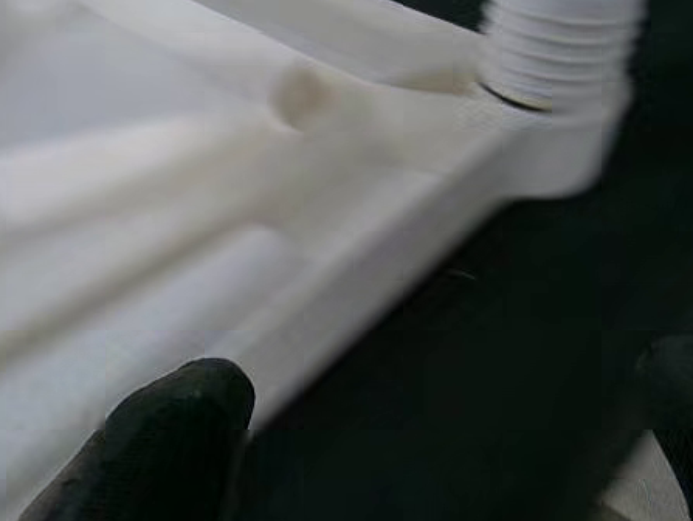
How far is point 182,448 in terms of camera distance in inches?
3.07

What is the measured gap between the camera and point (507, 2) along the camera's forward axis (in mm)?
209

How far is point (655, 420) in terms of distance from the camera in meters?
0.087

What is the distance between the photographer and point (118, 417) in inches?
3.09

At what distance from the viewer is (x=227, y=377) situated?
0.094 metres

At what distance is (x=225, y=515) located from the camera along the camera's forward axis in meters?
0.086
